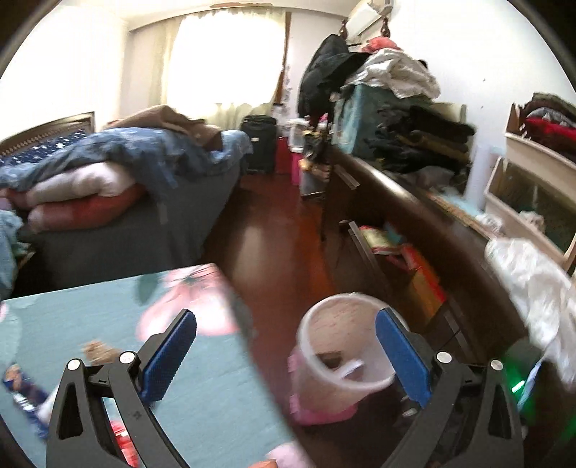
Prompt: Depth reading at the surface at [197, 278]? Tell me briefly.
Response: The surface at [197, 278] is at a depth of 345 mm.

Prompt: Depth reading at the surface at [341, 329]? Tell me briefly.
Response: The surface at [341, 329] is at a depth of 504 mm.

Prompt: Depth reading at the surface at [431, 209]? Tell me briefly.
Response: The surface at [431, 209] is at a depth of 409 mm.

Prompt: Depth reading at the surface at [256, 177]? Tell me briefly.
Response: The surface at [256, 177] is at a depth of 2529 mm.

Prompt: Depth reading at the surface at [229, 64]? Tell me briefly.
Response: The surface at [229, 64] is at a depth of 2037 mm.

